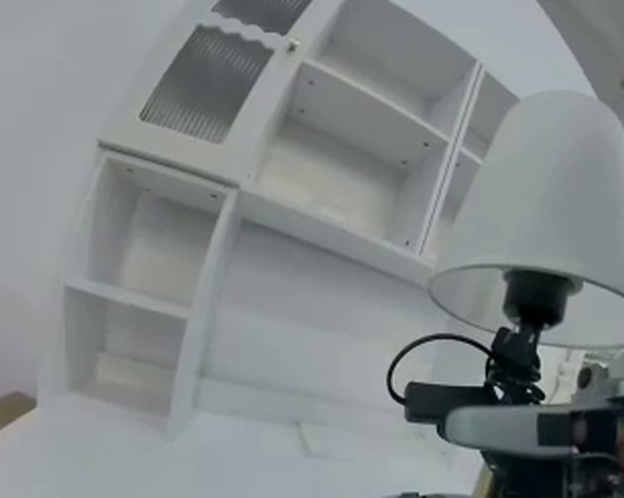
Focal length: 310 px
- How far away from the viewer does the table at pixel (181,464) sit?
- The depth is 475 mm.
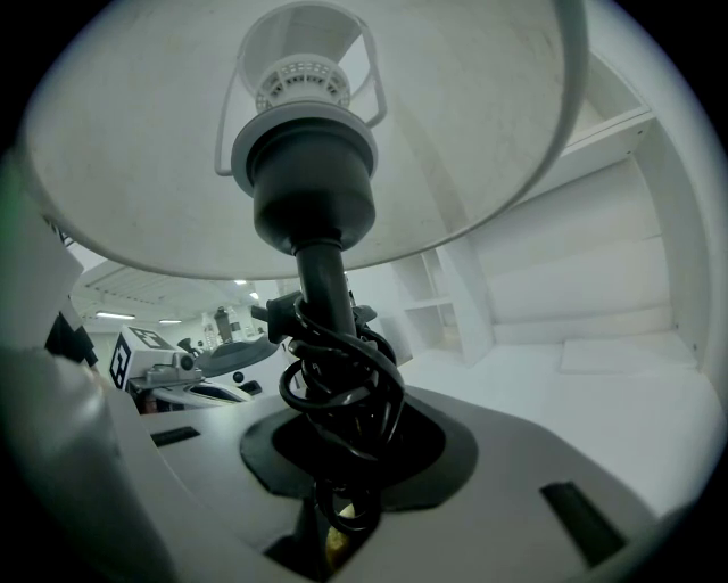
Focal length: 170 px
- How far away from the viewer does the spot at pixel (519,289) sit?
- The depth is 516 mm.
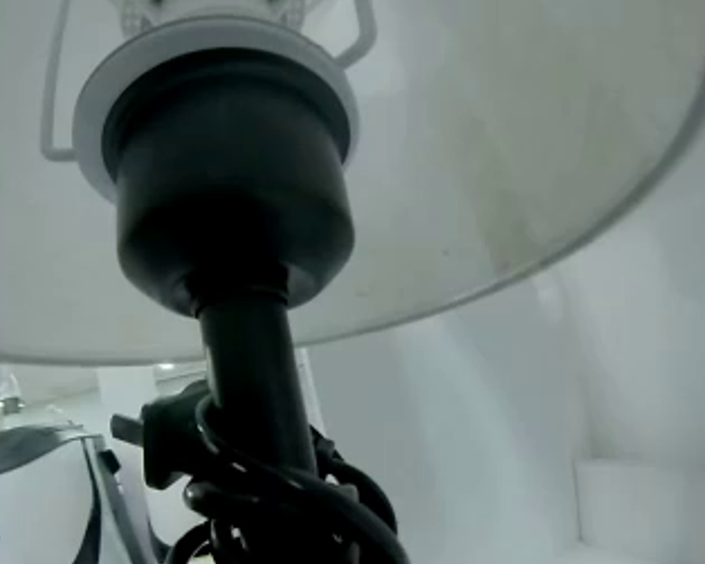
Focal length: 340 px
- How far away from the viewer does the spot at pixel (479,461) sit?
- The depth is 211 mm.
